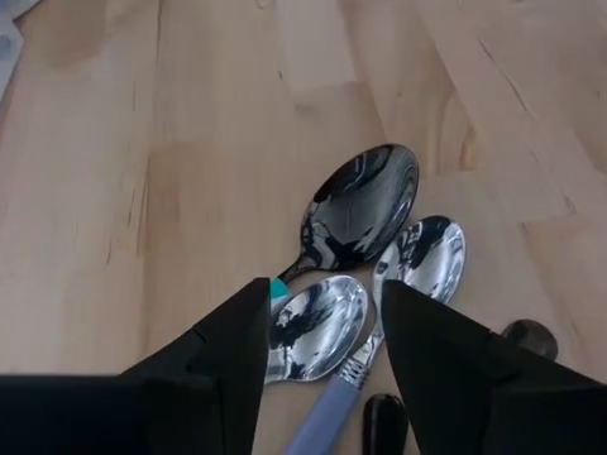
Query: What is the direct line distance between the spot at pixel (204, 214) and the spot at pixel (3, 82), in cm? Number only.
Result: 21.1
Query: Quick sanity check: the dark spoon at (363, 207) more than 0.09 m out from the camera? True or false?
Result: true
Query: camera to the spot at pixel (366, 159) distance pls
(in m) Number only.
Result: 0.186
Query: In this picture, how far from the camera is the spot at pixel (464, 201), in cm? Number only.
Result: 19.7
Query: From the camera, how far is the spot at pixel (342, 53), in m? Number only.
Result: 0.257
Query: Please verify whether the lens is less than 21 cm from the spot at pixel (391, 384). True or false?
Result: true
